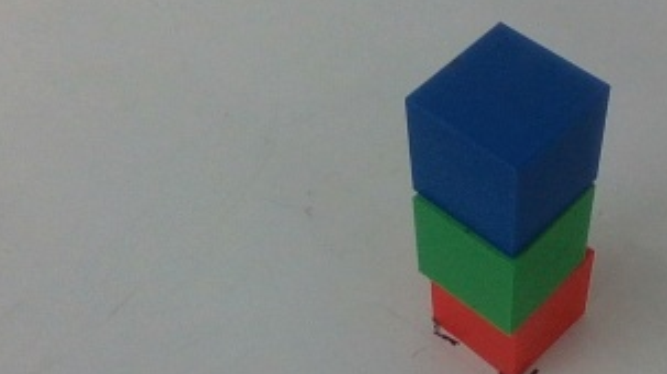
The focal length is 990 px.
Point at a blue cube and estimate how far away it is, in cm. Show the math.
Location: (505, 113)
Opposite edges: (428, 79), (585, 189)
Span in pixels = sqrt((585 - 428)^2 + (189 - 79)^2) = 192 px
Physical span: about 7.1 cm
Distance = focal length * physical span / span in pixels = 990 * 7.1 / 192 = 36.6 cm
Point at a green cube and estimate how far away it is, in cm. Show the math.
Location: (500, 284)
Opposite edges: (419, 267), (582, 259)
Span in pixels = sqrt((582 - 419)^2 + (267 - 259)^2) = 163 px
Physical span: about 6.8 cm
Distance = focal length * physical span / span in pixels = 990 * 6.8 / 163 = 41.3 cm
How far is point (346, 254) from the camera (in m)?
0.487
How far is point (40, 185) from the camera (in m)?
0.524
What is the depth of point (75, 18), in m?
0.592
